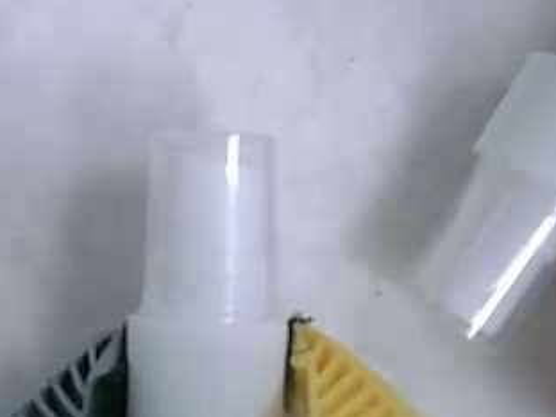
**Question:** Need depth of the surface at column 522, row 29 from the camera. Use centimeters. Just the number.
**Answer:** 13.8

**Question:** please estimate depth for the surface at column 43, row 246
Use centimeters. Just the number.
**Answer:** 13.4

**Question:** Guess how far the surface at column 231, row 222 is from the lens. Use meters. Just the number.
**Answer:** 0.113

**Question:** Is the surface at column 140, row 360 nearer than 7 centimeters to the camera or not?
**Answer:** No.

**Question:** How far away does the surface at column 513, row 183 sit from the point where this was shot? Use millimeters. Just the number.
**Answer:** 120

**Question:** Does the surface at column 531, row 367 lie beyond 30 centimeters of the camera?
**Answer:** No.

